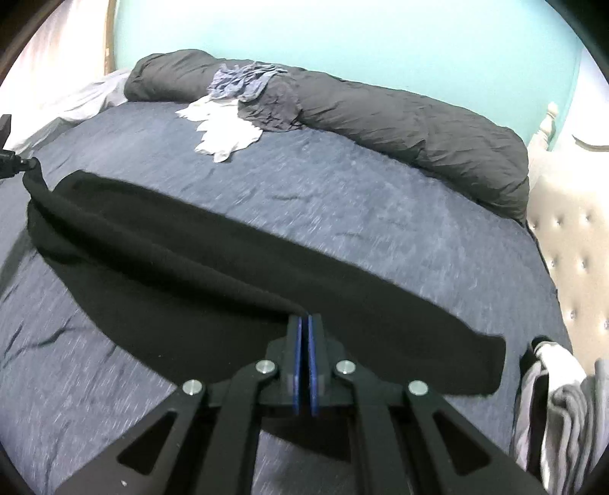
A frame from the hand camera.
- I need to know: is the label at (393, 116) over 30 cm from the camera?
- I can't answer that: there isn't a label in the photo.
- Give the pixel coordinates of a rolled dark grey duvet.
- (400, 122)
